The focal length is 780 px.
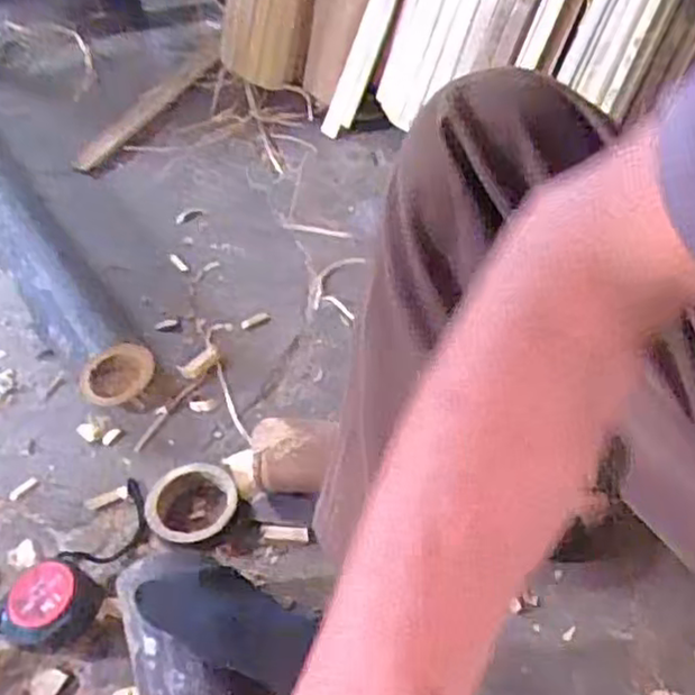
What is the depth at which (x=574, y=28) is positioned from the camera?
930 mm

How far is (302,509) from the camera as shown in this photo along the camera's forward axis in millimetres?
715

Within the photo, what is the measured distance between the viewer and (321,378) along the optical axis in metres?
0.83

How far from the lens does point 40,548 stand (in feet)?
2.37

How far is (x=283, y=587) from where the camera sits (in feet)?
2.20

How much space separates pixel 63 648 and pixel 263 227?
1.842 feet

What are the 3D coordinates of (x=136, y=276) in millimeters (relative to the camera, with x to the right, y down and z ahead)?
(-258, -86, 976)

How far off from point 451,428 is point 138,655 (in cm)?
44.6

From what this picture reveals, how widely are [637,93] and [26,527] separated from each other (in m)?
0.81

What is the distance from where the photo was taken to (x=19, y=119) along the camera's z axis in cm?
135.6

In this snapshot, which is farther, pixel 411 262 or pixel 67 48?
pixel 67 48

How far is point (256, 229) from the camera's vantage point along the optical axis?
101.5 cm

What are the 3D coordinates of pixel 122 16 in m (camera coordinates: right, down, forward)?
(-0.369, -0.544, 1.343)

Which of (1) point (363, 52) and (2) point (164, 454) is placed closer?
(2) point (164, 454)

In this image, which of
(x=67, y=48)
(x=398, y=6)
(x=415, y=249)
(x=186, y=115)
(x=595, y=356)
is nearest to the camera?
(x=595, y=356)

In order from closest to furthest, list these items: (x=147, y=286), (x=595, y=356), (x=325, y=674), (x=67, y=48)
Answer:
(x=325, y=674), (x=595, y=356), (x=147, y=286), (x=67, y=48)

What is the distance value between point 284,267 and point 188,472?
1.050 feet

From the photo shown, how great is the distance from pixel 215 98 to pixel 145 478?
2.135 ft

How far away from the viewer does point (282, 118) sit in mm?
1171

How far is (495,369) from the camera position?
0.25 meters

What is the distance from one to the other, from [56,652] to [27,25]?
1.18 meters

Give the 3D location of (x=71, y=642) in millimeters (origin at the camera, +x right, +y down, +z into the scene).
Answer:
(-234, 250, 655)

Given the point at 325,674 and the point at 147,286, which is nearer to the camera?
the point at 325,674
